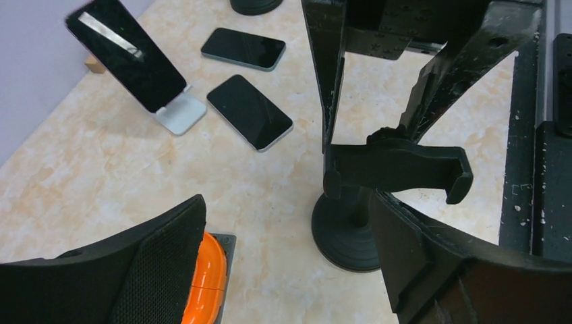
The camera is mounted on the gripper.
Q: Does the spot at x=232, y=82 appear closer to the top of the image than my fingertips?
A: yes
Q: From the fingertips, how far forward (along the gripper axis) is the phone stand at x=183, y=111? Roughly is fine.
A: 28 cm
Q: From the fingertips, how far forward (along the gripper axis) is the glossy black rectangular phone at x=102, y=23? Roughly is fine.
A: 28 cm
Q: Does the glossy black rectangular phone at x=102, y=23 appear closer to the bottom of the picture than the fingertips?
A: no
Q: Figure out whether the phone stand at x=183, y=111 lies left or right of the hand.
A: left
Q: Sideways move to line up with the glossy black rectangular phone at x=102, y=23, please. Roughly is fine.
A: 24 cm left
